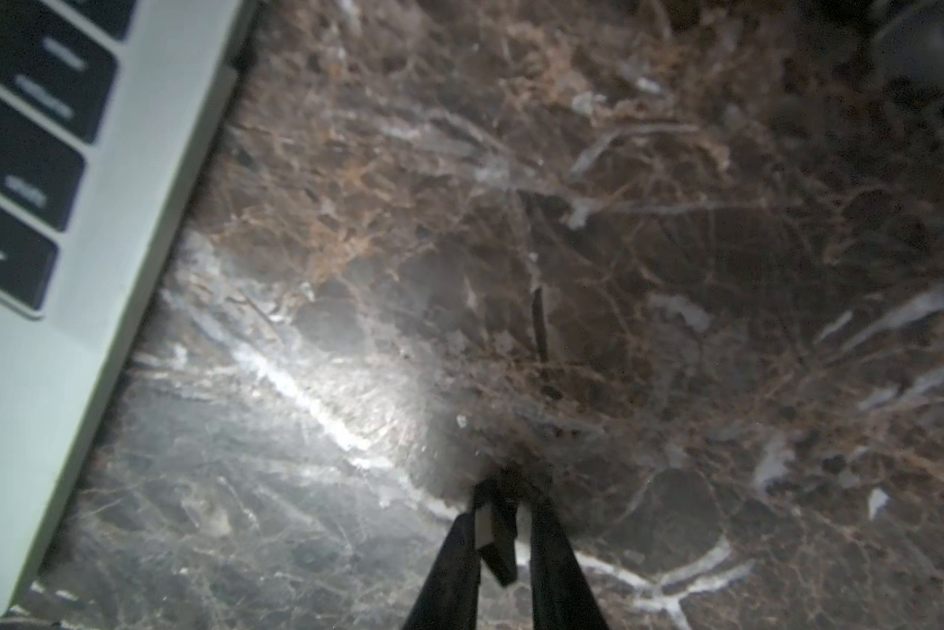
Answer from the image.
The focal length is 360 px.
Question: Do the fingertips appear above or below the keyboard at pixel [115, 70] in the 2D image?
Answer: The fingertips appear below the keyboard at pixel [115, 70] in the 2D image.

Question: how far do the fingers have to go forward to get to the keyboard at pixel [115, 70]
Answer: Looking down the gripper's axis, the fingertips are behind the keyboard at pixel [115, 70] by 13 mm.

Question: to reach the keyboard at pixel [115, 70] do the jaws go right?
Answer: No.

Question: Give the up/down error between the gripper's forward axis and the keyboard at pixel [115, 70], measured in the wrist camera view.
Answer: In the end effector's frame, the keyboard at pixel [115, 70]'s up/down displacement from the approach line is 97 mm up.

